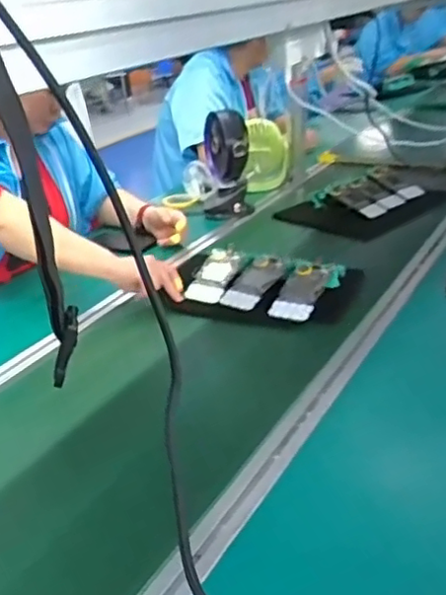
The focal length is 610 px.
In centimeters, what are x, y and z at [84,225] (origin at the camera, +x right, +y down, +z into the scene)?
(-36.1, -18.2, 159.4)

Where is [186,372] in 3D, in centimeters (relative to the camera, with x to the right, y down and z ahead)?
(-5.9, 12.3, 98.8)

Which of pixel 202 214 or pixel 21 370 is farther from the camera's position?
pixel 202 214

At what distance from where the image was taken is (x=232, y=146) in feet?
5.09

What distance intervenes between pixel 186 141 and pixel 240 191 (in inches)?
27.87

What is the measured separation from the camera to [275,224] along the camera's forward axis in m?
1.68

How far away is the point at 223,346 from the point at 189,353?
74 millimetres

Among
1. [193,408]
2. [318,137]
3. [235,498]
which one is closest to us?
[235,498]

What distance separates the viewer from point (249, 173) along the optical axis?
1733 millimetres

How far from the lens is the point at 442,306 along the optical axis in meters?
1.27

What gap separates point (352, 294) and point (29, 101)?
75.3 cm

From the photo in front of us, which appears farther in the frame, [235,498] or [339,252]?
[339,252]

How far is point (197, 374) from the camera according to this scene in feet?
3.28

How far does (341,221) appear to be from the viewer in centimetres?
168.3

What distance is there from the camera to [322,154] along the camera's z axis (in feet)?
7.56

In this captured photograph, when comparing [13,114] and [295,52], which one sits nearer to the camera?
[13,114]

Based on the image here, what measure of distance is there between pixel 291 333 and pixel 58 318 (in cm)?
82.5

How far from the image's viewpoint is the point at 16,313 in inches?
52.48

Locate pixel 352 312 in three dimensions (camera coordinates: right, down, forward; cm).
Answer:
(23.2, 3.3, 117.3)

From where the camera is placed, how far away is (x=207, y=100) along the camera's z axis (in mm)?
2197

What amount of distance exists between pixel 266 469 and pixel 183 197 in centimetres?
121.1

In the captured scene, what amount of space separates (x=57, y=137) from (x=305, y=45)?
814mm

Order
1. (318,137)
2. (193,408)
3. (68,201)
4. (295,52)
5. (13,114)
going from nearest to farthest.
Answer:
(13,114)
(295,52)
(193,408)
(68,201)
(318,137)
